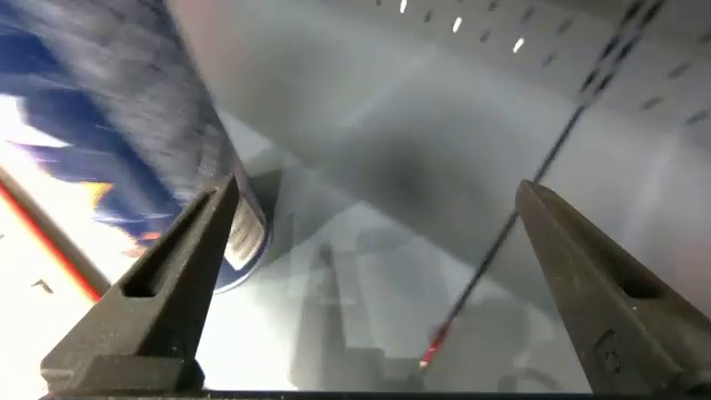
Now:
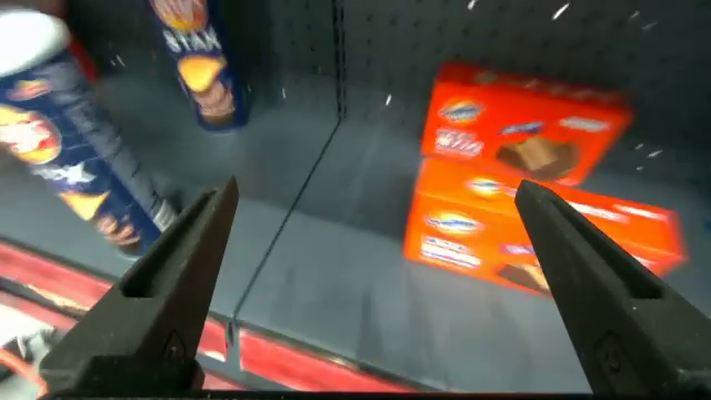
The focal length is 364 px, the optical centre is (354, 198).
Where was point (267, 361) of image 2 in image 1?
out of view
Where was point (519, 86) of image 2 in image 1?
out of view
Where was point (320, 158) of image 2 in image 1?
hidden
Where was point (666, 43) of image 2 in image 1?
out of view
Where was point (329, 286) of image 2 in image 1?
out of view
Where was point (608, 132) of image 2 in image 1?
out of view
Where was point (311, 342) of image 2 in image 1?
out of view
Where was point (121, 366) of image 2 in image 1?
on the gripper
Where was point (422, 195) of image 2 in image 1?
out of view
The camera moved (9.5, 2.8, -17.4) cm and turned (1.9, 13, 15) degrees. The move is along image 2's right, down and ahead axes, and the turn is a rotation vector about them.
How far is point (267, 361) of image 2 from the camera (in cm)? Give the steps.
Same point in image 1: out of view, so can't triangulate
Depth ≈ 32.1 cm
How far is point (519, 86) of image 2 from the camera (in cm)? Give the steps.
Same point in image 1: out of view, so can't triangulate
Depth ≈ 36.0 cm
